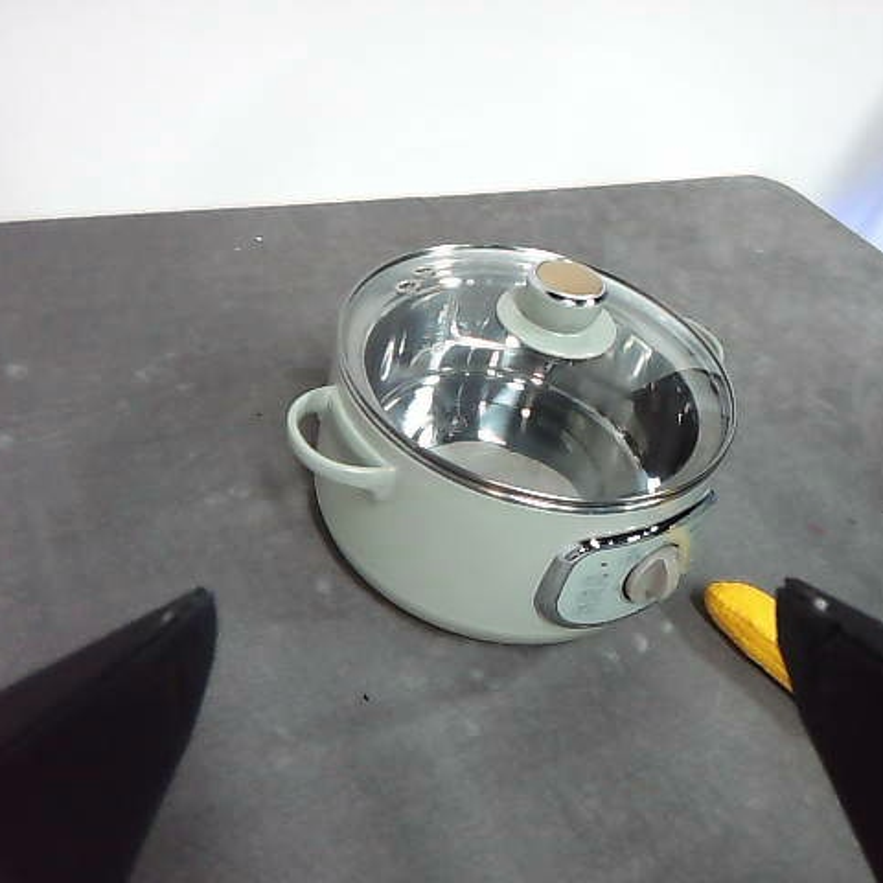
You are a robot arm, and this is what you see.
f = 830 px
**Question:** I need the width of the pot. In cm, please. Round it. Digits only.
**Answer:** 21

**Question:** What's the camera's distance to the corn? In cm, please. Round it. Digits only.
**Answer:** 53

